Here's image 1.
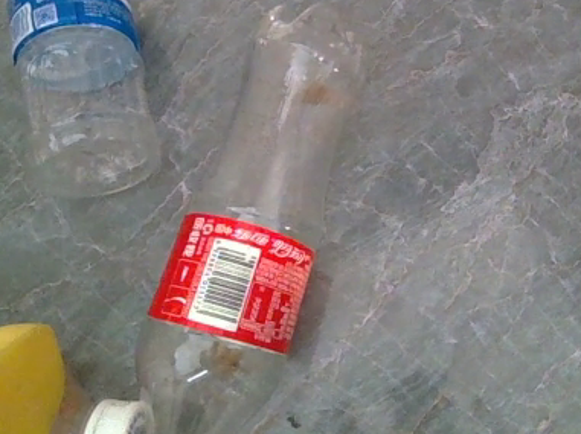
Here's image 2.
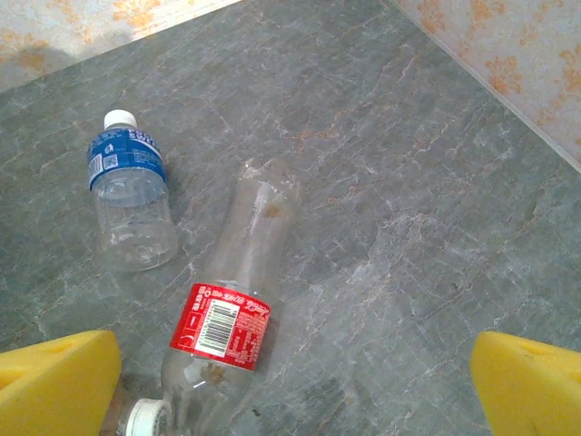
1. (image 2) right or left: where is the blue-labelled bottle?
left
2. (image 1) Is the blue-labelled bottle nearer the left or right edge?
left
